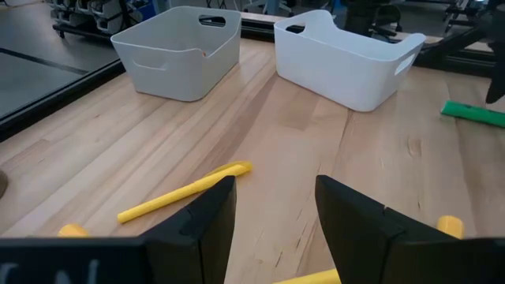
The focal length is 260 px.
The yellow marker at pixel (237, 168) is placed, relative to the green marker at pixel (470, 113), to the left in this shot.
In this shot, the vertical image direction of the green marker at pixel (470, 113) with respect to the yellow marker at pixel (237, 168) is up.
